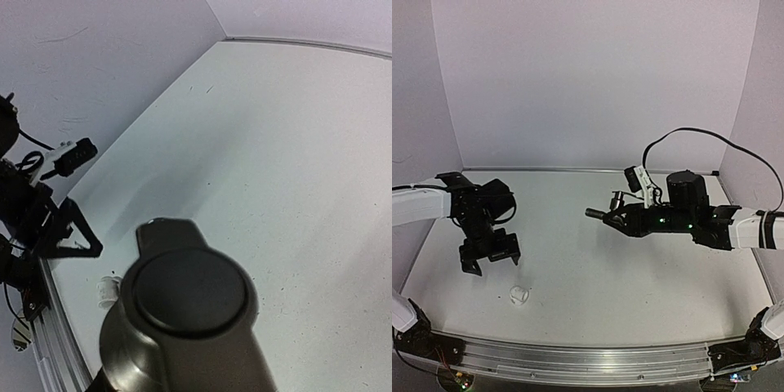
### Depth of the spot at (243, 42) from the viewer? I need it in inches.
25.9 in.

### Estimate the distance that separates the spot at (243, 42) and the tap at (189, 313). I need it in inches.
29.6 in.

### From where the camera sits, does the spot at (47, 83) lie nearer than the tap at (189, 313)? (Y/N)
N.

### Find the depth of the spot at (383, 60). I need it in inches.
15.2 in.

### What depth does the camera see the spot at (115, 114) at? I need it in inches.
25.9 in.

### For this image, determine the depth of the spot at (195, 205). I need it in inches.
16.6 in.

